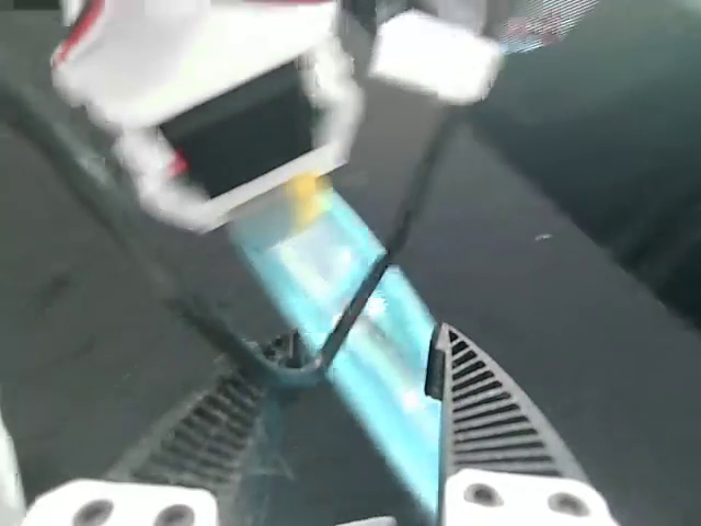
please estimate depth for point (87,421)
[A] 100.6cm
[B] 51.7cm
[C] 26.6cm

[C] 26.6cm

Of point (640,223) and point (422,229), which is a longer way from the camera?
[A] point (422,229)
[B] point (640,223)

[B] point (640,223)

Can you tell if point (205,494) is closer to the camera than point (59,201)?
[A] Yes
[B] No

[A] Yes

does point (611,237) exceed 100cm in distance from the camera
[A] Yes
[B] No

[B] No

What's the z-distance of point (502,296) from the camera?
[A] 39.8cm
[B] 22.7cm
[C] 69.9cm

[A] 39.8cm

